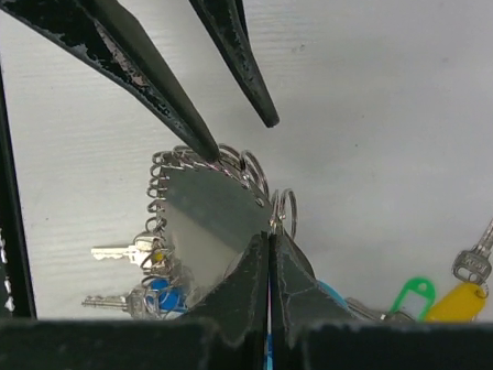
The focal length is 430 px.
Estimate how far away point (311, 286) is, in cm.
9.7
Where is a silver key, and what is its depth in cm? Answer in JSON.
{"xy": [470, 267], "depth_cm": 28.3}
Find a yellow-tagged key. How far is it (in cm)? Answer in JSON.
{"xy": [466, 302], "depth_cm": 28.3}
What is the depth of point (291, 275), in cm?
10.3
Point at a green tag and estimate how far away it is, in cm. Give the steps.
Location: (414, 302)
Opposite edges: (402, 290), (429, 307)
Apparent size = √((429 − 402)² + (307 − 290)²) = 32 px
True size ≈ 2.2 cm
Depth = focal length × true size ÷ apparent size = 430 × 2.2 ÷ 32 = 29.6 cm
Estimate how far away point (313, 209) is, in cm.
27.9
